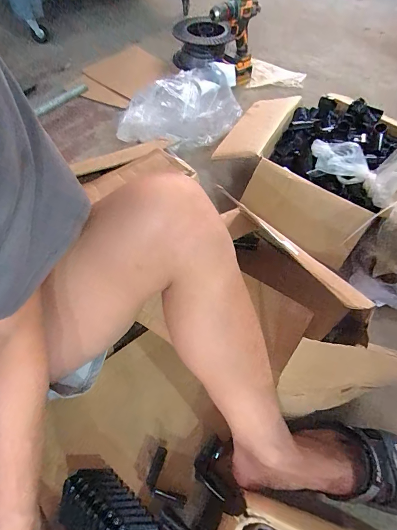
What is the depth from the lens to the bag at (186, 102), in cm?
94.4
